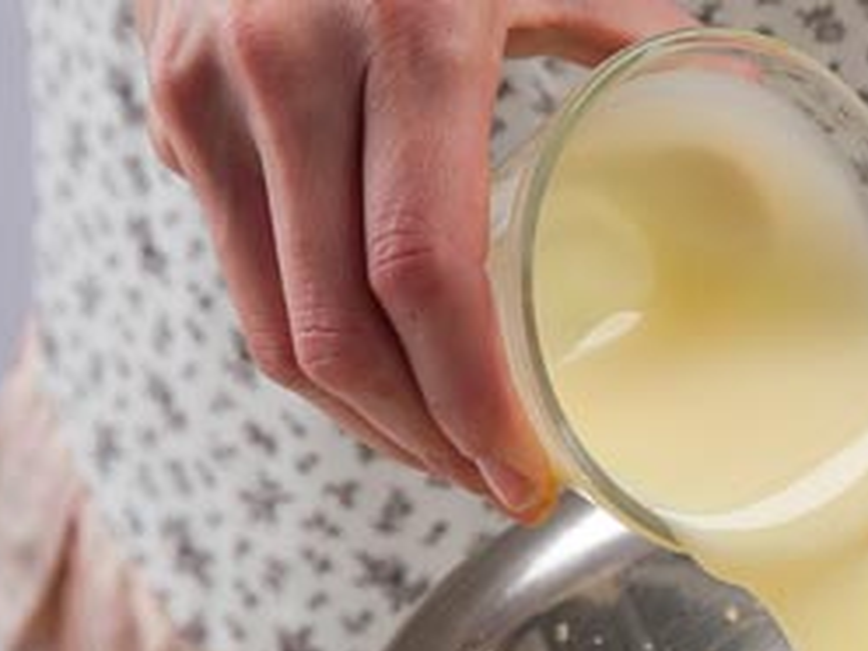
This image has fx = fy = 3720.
Looking at this photo, what's the depth of the glass measuring jug @ 740,110? (in cm) Leave out the unit.
67.1

The glass rim @ 547,169: more than 50 centimeters from the lens or not? (yes/no)
Yes.

Find the depth of pixel 852,551. (in cm) Leave out the unit.
70.1

Pixel 404,551 is how far from the camera? (in cm) Leave out the unit.
93.8

Okay, pixel 299,194 versus pixel 75,68: which one's closer to the camera?
pixel 299,194

